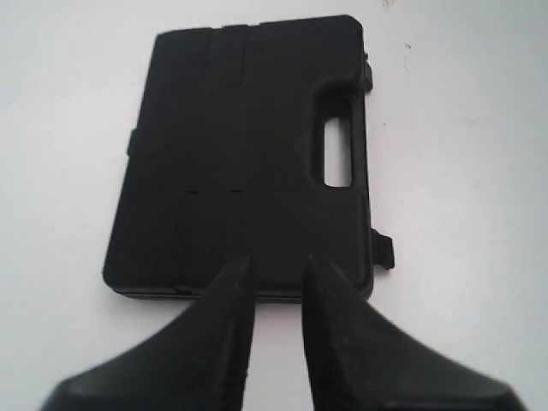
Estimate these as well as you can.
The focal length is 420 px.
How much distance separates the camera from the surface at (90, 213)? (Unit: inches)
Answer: 16.8 inches.
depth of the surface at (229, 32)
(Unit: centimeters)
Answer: 42.8 centimeters.
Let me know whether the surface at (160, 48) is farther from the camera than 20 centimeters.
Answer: Yes.
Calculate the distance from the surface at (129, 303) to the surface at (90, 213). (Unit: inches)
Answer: 4.2 inches.
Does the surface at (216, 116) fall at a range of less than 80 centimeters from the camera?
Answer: Yes.
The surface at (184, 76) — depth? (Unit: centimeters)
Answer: 41.3 centimeters.
